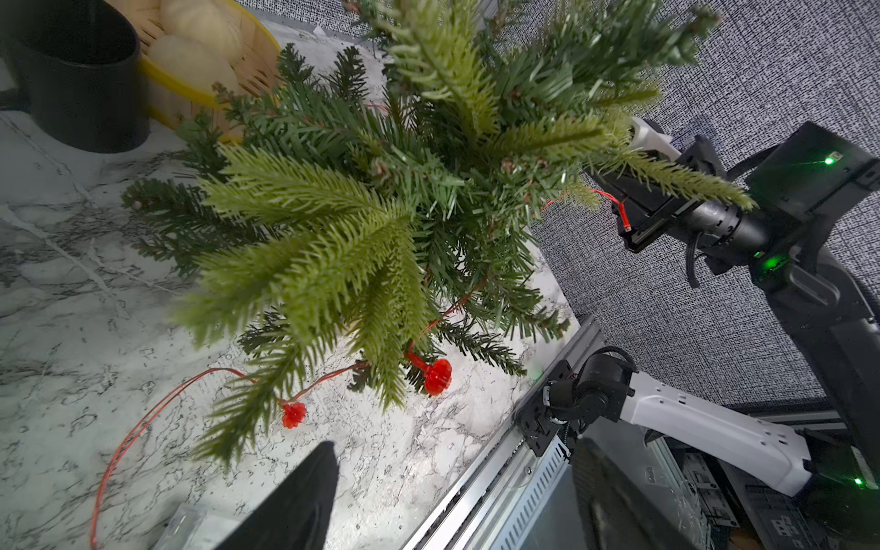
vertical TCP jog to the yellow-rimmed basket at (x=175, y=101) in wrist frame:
up 4 inches
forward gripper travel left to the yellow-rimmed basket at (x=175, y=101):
12 inches
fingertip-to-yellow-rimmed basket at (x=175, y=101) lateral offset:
left 11 inches
